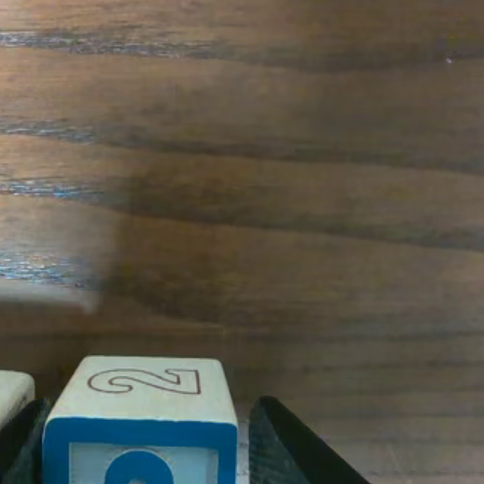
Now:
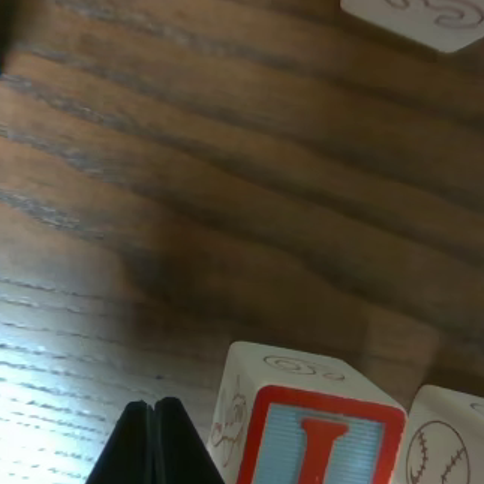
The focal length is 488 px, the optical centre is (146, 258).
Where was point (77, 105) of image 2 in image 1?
out of view
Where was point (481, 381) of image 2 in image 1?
[157, 335]
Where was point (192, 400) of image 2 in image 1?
out of view
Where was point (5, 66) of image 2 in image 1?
out of view
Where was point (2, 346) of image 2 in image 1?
out of view
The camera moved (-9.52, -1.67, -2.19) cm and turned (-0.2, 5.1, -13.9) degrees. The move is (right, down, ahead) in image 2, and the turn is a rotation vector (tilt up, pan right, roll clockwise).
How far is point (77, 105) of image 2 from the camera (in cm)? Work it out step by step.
Same point in image 1: out of view, so can't triangulate
Depth by eye ≈ 11.5 cm
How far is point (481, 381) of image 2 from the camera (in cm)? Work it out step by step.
Same point in image 1: (157, 335)
Lens distortion: small
Without the rotation = (157, 335) rotated by (0.2, -5.1, 13.9) degrees = (95, 329)
Disparity in x = 95 - 481 = -386 px
Pixels from centre = 95 - 146 = -51 px
Depth = (focal length * move right - pixels from centre * move ahead) / disparity = (488 * (-9.52) - (-51) * (-2.19)) / (-386) = (-4645.76 - 111.69) / (-386) = -4757.45 / (-386) = 12.3 cm
